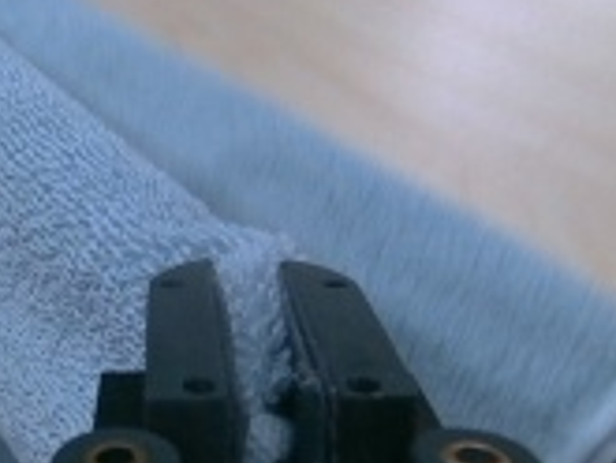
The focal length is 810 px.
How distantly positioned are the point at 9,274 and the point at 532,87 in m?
0.204

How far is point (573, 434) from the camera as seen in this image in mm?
173

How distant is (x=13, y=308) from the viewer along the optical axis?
15.7cm

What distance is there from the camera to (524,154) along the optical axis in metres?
0.275

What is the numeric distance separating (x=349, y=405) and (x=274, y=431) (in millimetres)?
19

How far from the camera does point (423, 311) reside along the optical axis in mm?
205

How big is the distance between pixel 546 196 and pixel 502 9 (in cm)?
10.5

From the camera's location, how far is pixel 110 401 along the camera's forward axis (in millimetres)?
84

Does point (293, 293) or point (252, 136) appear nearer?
point (293, 293)

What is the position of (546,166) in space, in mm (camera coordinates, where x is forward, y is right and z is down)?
(271, 73, -20)

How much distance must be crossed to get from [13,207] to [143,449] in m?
0.108

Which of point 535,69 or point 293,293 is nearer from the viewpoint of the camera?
point 293,293

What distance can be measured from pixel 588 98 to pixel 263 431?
23.2 centimetres

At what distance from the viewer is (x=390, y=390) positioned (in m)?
0.079

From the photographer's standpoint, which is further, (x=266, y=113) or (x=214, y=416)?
(x=266, y=113)

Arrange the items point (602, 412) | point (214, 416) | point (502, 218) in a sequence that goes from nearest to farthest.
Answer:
point (214, 416), point (602, 412), point (502, 218)

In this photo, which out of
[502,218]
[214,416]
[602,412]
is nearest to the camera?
[214,416]

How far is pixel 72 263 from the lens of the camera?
148mm

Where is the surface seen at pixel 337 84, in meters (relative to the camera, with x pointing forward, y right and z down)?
(0.308, 0.009, -0.054)

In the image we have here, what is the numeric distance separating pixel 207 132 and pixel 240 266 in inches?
5.89

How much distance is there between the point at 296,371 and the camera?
89mm

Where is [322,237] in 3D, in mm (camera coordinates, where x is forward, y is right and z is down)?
(228, 3, 2)

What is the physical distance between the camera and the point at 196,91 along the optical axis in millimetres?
280
